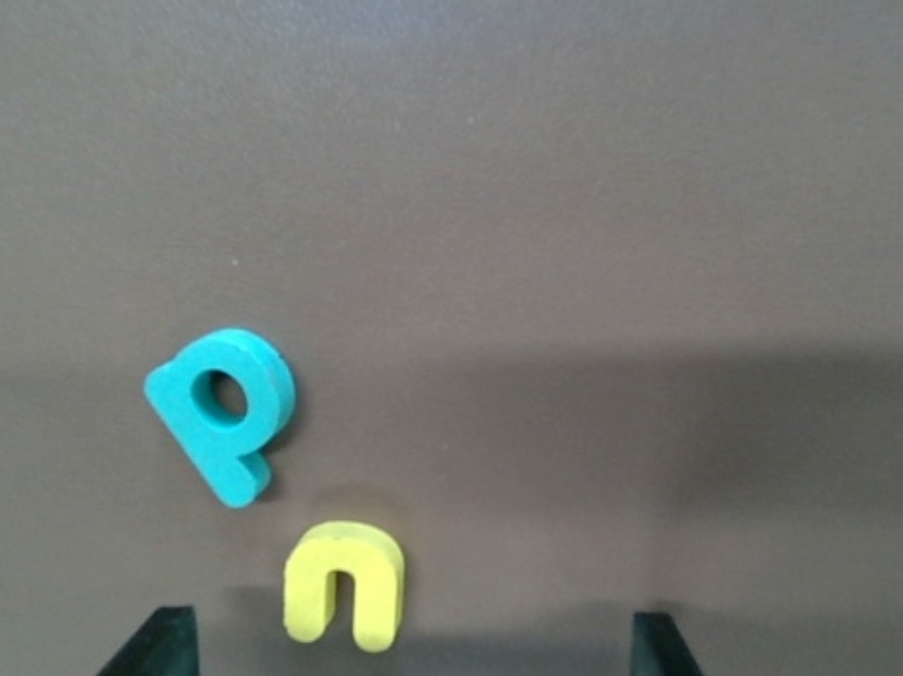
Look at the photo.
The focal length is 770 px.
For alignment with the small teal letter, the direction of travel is left.
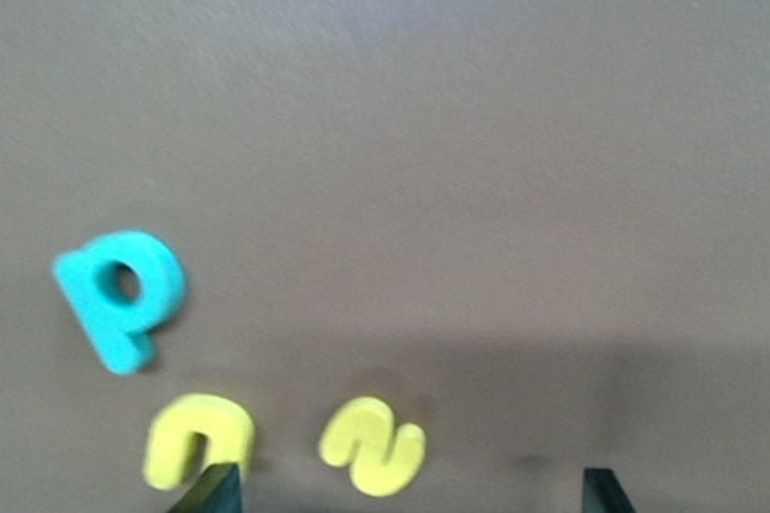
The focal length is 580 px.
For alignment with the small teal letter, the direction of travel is left.
